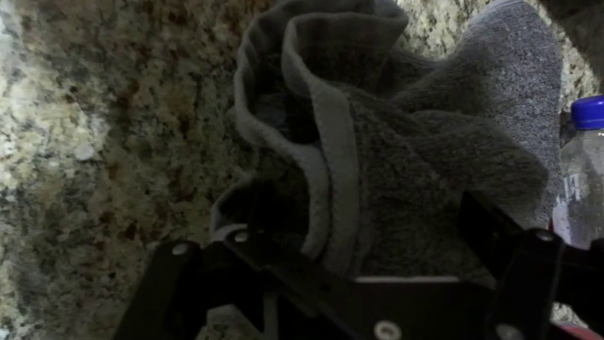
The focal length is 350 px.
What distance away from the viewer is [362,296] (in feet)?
0.26

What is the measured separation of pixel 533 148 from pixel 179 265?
287 millimetres

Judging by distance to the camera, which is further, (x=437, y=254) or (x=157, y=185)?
(x=157, y=185)

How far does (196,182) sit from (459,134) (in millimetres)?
158

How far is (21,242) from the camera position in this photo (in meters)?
0.19

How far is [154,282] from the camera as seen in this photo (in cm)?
9.2

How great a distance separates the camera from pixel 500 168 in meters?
0.18

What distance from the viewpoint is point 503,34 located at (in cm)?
24.4

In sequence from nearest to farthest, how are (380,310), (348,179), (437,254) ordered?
(380,310)
(348,179)
(437,254)

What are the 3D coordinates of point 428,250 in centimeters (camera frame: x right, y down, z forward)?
(5.4, 3.5, 15.0)

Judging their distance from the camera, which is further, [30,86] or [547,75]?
[547,75]

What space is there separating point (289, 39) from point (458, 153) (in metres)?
0.10

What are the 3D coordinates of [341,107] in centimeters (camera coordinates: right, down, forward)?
(1.4, -2.4, 13.2)

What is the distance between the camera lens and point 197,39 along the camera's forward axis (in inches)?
8.25

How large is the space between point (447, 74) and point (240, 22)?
0.14 meters

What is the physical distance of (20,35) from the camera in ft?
0.59

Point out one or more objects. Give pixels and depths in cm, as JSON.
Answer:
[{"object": "blue-capped bottle", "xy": [583, 174], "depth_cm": 32.3}, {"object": "grey towel", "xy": [453, 155], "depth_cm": 17.3}, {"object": "speckled granite counter", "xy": [71, 141], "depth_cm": 19.5}]

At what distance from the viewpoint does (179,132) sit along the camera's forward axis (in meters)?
0.21
